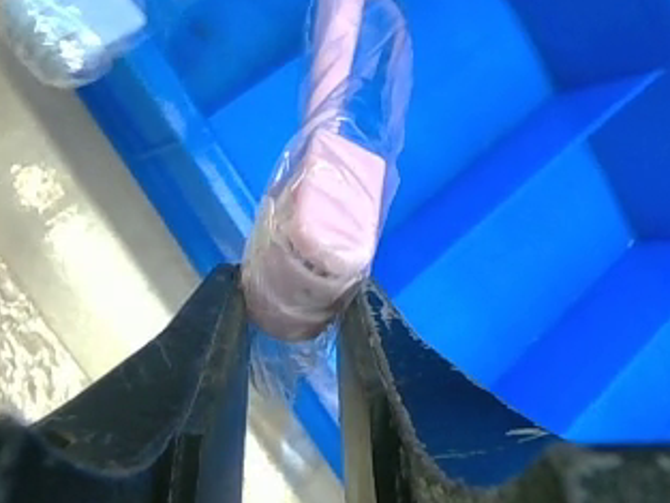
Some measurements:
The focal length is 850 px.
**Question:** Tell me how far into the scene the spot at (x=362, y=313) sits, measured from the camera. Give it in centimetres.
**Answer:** 11.8 centimetres.

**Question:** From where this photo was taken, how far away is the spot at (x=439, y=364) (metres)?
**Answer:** 0.100 metres.

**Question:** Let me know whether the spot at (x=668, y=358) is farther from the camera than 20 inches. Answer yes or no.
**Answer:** No.

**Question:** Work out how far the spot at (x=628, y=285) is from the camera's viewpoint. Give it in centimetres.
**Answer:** 37.3 centimetres.

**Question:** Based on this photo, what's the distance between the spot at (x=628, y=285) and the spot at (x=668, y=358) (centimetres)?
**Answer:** 6.2 centimetres.

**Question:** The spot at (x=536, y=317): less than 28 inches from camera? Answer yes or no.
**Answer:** Yes.

